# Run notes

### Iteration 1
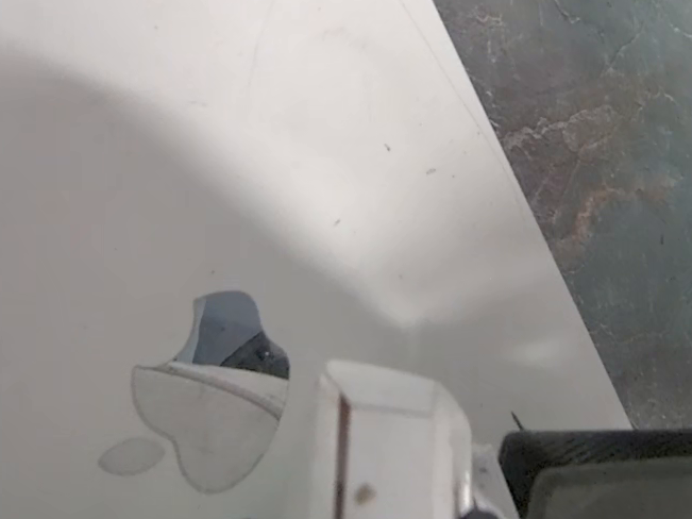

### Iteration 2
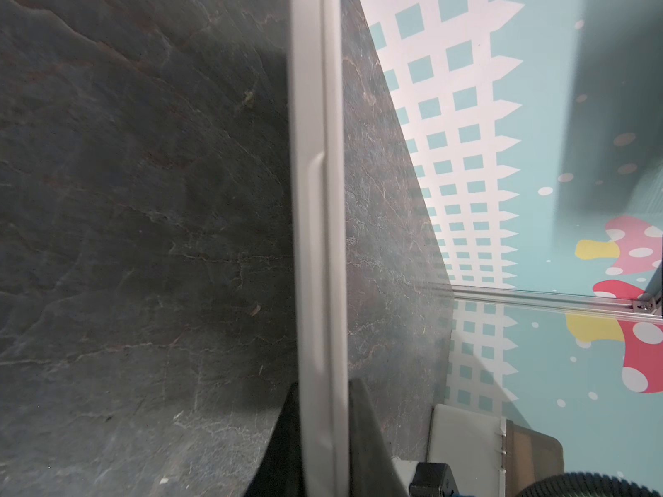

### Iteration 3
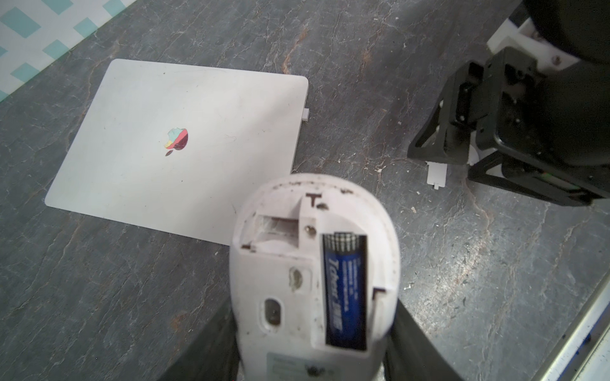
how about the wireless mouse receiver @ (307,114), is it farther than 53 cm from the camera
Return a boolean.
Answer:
False
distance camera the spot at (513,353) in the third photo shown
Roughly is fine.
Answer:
Approximately 19 cm
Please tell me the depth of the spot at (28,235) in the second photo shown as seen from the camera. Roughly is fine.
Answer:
Approximately 10 cm
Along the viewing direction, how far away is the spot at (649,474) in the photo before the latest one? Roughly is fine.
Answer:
Approximately 56 cm
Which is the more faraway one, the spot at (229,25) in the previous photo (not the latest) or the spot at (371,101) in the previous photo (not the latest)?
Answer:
The spot at (371,101) in the previous photo (not the latest)
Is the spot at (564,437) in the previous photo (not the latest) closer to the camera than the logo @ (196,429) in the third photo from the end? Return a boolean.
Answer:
False
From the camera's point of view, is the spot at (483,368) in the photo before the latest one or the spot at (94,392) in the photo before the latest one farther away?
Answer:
The spot at (483,368) in the photo before the latest one
